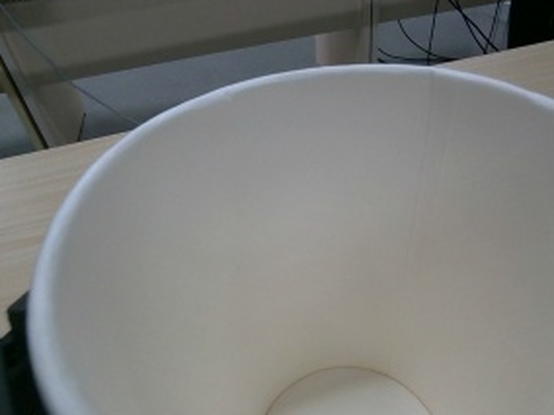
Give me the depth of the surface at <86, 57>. Approximately 1390 millimeters.
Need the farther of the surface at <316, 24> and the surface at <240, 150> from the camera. The surface at <316, 24>.
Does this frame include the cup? Yes.
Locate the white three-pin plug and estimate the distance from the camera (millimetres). No white three-pin plug in this image.
